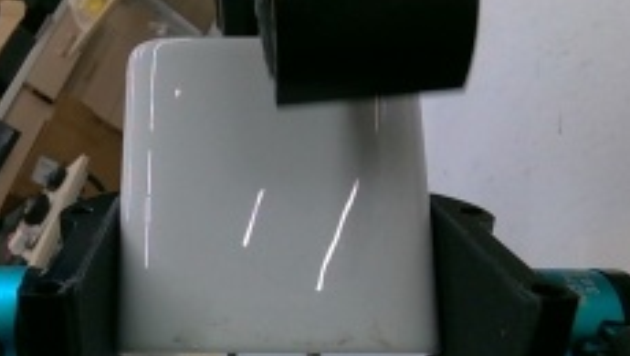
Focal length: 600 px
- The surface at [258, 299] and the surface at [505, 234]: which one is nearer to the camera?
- The surface at [258, 299].
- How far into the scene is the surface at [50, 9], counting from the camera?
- About 2469 mm.
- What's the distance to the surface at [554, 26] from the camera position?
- Roughly 395 mm from the viewpoint.
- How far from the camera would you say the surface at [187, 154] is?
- 88 mm, roughly.
